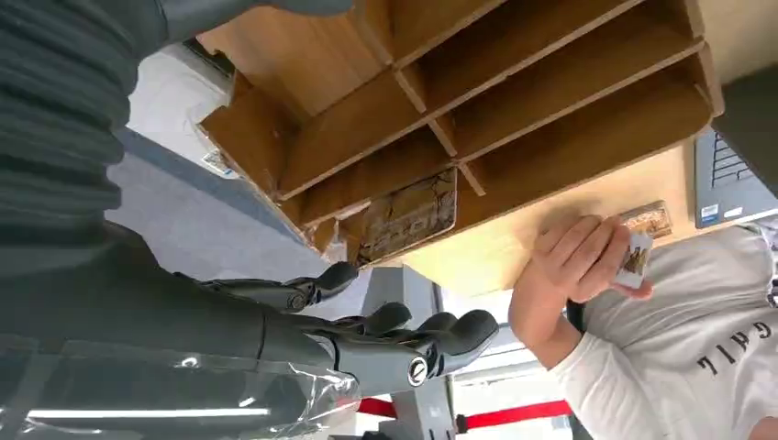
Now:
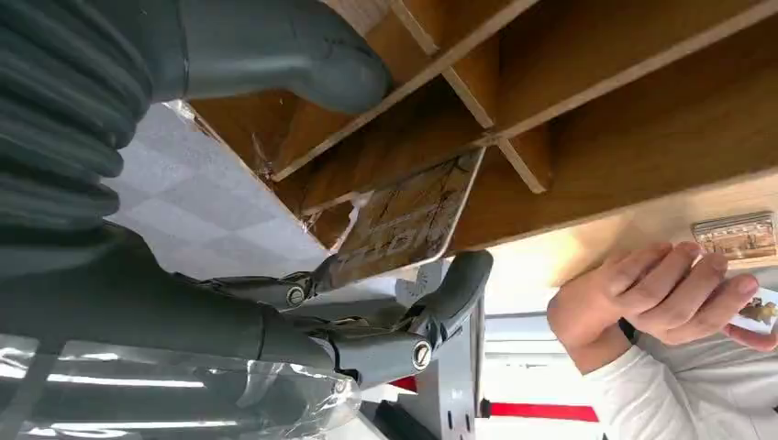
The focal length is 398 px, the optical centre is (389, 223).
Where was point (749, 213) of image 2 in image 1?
[648, 203]
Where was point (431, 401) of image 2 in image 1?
[412, 423]
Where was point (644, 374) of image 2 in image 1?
[598, 356]
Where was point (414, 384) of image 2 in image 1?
[393, 410]
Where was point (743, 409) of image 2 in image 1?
[676, 367]
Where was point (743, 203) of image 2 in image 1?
[644, 197]
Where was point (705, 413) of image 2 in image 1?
[649, 378]
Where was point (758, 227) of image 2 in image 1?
[655, 214]
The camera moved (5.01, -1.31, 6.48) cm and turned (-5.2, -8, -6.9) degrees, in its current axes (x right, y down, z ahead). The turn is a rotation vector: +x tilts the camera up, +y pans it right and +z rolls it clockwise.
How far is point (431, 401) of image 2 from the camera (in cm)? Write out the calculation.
Match in image 1: (412, 423)
Lens distortion: small
Without the rotation = (412, 423) rotated by (5.2, 8, 6.9) degrees = (445, 387)
Parallax in x = 445 - 431 = 14 px
Pixels from centre = 445 - 389 = 56 px
Depth = (focal length · move right - pixels from centre · move ahead) / parallax = (398 · 5.01 - 56 · 6.48) / 14 = (1993.98 - 362.88) / 14 = 1631.1 / 14 = 116.5 cm
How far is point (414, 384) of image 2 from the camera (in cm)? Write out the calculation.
Match in image 1: (393, 410)
Lens distortion: small
Without the rotation = (393, 410) rotated by (5.2, 8, 6.9) degrees = (428, 371)
Parallax in x = 428 - 414 = 14 px
Pixels from centre = 428 - 389 = 39 px
Depth = (focal length · move right - pixels from centre · move ahead) / parallax = (398 · 5.01 - 39 · 6.48) / 14 = (1993.98 - 252.72) / 14 = 1741.26 / 14 = 124.4 cm
